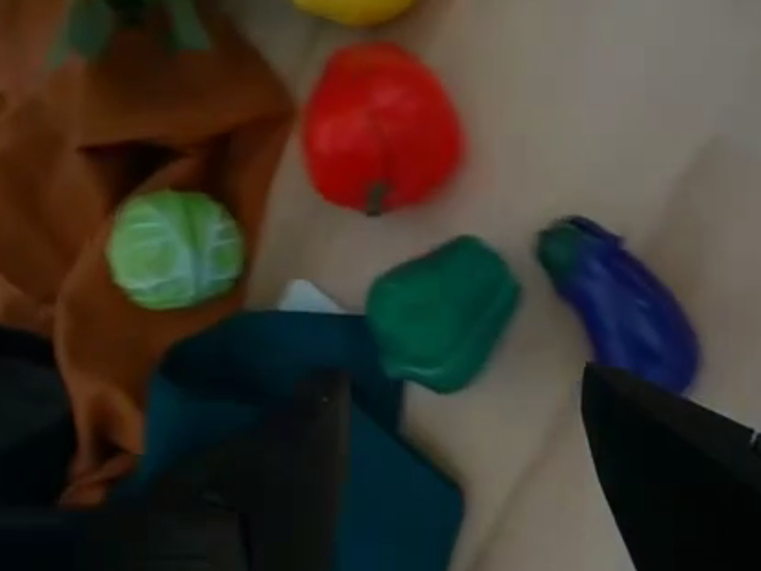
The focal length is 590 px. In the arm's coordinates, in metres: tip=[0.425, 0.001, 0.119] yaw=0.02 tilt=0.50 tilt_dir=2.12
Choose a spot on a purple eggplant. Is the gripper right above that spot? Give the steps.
Purple eggplant: at (621, 300)
Where the gripper would land: (525, 365)
Error right in the picture ≈ 0.033 m
Error up in the picture ≈ 0.022 m
Picture right, in the arm's axes = (cos(yaw), sin(yaw)) = (cos(0.02), sin(0.02)) = (1.000, 0.020)
Picture up, in the arm's axes = (-sin(yaw), cos(yaw)) = (-0.020, 1.000)
Move = error right × picture right + error up × picture up = 0.033 × (1.000, 0.020) + 0.022 × (-0.020, 1.000) = (0.033, 0.023) m
Goal = tip + move = (0.425, 0.001) + (0.033, 0.023) = (0.458, 0.024) m
Distance to move = √(0.033² + 0.023²) = 0.040 m
Lined up (within 0.02 m)? 0.040 ≥ 0.02, so no
